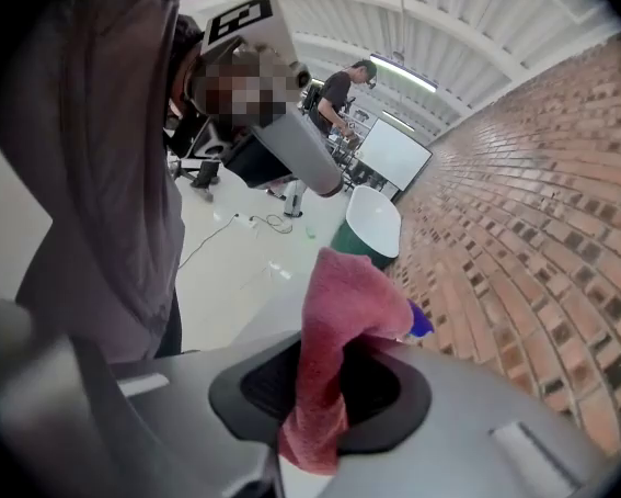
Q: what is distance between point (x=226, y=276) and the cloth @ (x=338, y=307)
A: 122.6 centimeters
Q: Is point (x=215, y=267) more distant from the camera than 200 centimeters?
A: no
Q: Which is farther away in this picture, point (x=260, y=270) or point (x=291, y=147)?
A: point (x=260, y=270)
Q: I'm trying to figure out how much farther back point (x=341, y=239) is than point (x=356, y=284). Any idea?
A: 131.2 centimeters
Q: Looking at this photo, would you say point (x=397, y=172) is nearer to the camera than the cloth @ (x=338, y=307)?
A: no
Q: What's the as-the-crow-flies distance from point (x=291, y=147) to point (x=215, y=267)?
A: 126.4 centimeters
